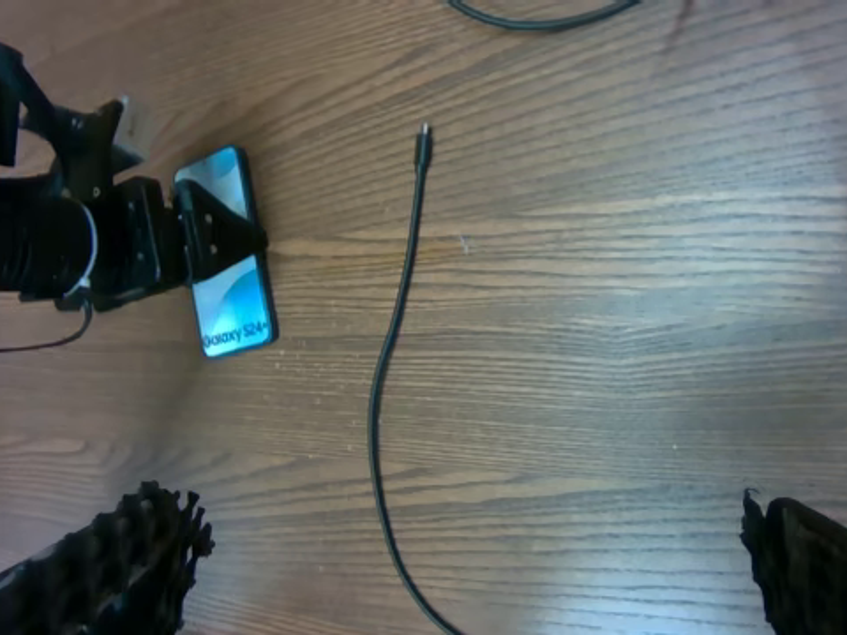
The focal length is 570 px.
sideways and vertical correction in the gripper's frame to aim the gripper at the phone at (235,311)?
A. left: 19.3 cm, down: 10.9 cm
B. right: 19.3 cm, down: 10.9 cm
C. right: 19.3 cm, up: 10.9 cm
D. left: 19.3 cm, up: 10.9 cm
A
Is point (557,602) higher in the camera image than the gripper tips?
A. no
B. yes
A
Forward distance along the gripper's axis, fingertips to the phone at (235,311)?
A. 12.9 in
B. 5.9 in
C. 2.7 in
A
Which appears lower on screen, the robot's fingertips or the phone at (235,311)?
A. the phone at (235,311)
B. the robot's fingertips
B
